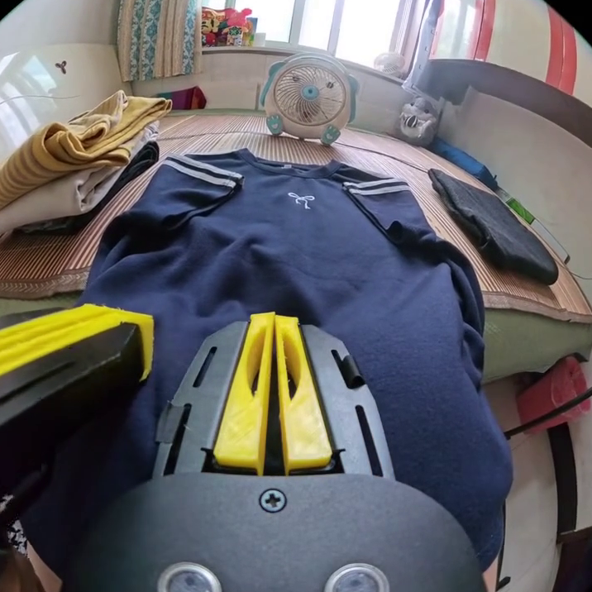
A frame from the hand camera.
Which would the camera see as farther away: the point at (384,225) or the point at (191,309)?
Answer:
the point at (384,225)
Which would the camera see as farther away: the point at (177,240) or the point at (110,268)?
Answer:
the point at (177,240)
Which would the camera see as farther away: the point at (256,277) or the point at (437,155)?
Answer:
the point at (437,155)
